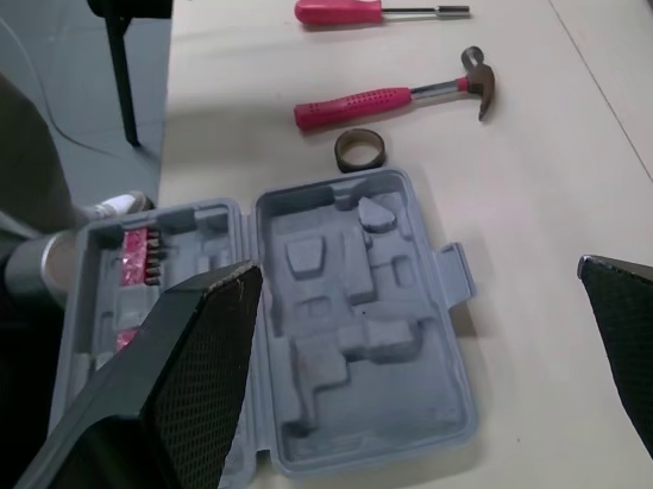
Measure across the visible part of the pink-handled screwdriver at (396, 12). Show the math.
Physical size ≈ 17.4 cm
Edge pixels: (295, 12), (469, 12)
Apparent size = 469 − 295 = 174 px
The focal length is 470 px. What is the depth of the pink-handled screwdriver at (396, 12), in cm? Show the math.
Depth = focal length × physical size / apparent size = 470 × 17.4 / 174 = 47.0 cm
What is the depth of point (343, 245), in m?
0.338
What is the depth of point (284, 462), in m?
0.259
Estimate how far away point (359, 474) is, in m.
0.263
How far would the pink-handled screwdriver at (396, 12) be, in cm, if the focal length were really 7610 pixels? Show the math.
Depth = focal length × physical size / apparent size = 7610 × 17.4 / 174 = 761.0 cm
